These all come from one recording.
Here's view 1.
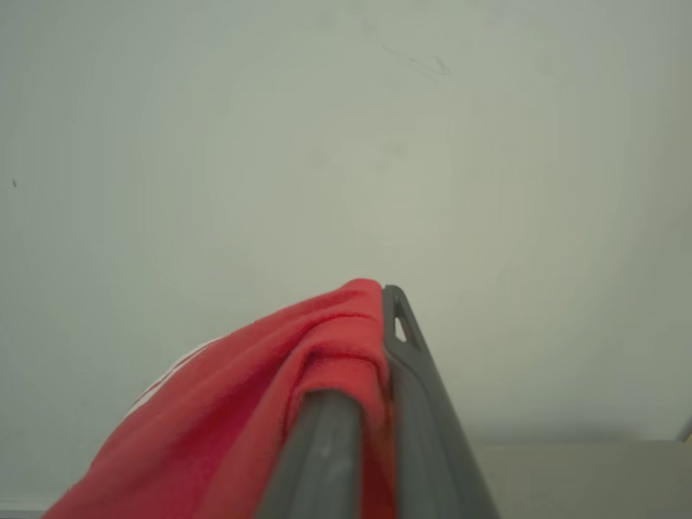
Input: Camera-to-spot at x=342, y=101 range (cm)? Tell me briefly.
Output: The camera is 36.5 cm from the spot at x=342, y=101.
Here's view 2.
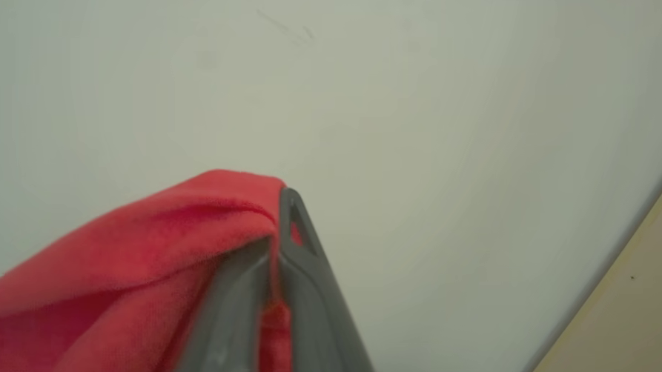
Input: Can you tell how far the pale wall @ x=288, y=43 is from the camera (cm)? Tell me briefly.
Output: It's roughly 43.7 cm from the lens.
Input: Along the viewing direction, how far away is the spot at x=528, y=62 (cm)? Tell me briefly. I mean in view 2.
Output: Depth: 51.3 cm.
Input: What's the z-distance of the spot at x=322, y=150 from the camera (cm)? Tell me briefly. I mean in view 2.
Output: 49.6 cm.
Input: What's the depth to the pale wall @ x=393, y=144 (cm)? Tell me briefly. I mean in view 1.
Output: Its depth is about 37.7 cm.
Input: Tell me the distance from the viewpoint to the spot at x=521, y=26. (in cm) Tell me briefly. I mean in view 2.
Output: It's roughly 49.0 cm from the lens.
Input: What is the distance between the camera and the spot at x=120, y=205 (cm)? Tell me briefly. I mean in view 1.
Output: Depth: 39.2 cm.
